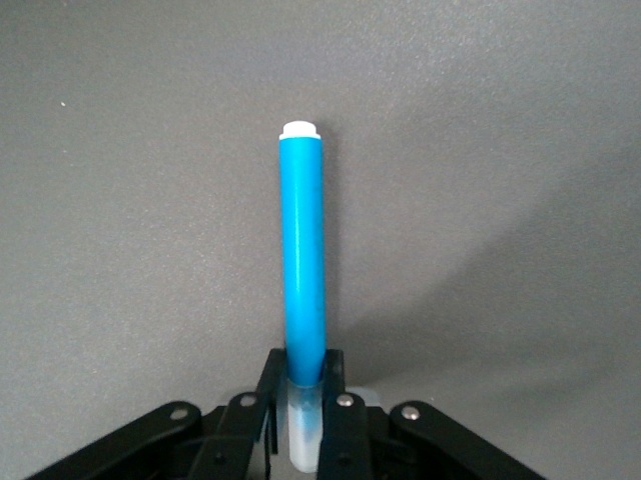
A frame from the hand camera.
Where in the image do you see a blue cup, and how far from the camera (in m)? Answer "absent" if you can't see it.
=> absent
Where in the image do you see a blue marker, and how far from the camera (in m)? Answer "absent" if you can't see it.
=> 301,260, 0.14 m
